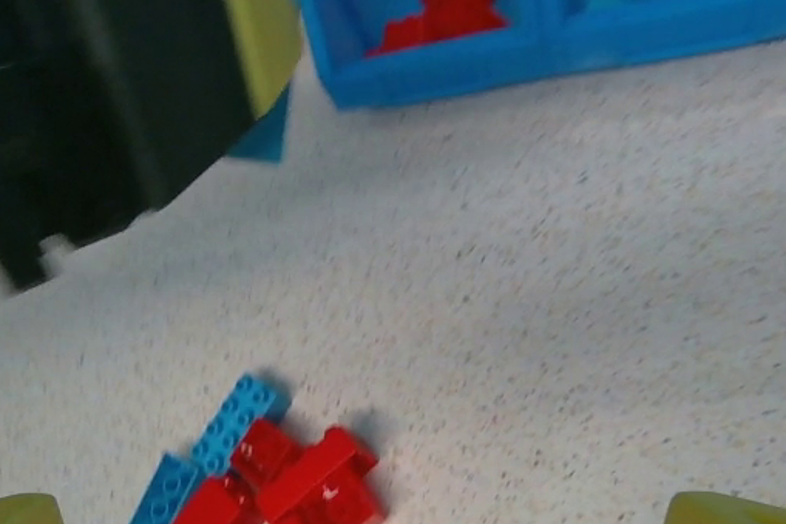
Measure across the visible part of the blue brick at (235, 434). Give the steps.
Real size ≈ 6.4 cm
Endpoints: (207, 475), (269, 386)
Size in pixels = √((269 - 207)² + (475 - 386)²) = 108 px
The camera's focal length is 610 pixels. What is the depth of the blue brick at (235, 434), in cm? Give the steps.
Distance from the camera = focal length · real size / size in pixels = 610 · 6.4 / 108 = 36.1 cm
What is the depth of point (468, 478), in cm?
32.0
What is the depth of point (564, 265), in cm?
34.9
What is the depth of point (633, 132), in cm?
36.7
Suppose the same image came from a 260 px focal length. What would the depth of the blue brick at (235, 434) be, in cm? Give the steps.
Distance from the camera = focal length · real size / size in pixels = 260 · 6.4 / 108 = 15.4 cm
